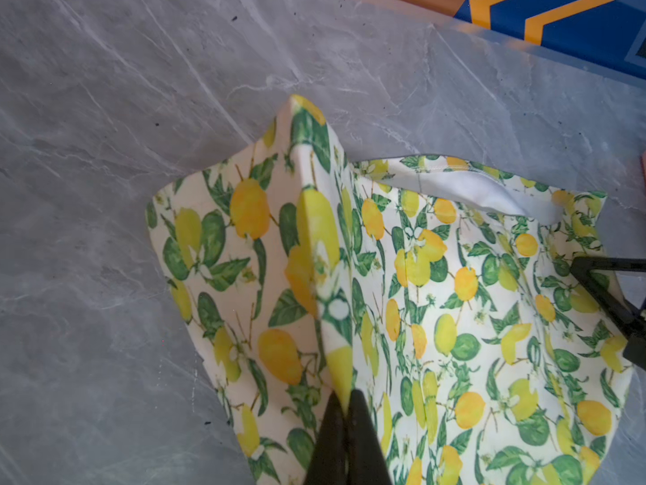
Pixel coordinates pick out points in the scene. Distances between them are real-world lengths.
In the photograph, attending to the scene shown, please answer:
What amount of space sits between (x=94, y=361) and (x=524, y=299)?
320 millimetres

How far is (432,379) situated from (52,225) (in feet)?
0.90

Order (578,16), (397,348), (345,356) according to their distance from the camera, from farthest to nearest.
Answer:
1. (578,16)
2. (397,348)
3. (345,356)

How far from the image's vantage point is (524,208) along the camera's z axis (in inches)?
11.10

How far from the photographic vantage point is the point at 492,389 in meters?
0.24

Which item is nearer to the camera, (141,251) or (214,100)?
(141,251)

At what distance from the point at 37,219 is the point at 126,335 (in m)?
0.08

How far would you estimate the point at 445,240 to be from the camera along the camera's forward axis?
0.25 meters

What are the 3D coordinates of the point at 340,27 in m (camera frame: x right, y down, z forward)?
(0.017, -0.186, 0.275)

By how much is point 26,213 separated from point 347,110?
0.747ft

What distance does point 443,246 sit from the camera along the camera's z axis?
0.25 m

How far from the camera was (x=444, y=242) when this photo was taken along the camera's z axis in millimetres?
247

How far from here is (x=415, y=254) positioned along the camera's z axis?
0.24m

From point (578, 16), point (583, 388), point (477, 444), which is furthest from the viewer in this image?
point (578, 16)

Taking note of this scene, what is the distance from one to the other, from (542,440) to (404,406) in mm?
146

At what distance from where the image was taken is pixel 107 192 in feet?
0.68

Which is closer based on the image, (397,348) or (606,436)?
(397,348)

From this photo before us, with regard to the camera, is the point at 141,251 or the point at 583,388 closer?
the point at 141,251

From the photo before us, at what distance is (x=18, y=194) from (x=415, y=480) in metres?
0.30

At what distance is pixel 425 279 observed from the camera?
0.24 meters

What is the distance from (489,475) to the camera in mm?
227

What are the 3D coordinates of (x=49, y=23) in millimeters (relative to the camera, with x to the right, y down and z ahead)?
(-181, -137, 214)

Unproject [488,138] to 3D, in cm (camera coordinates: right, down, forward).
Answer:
(17.2, -10.0, 29.5)
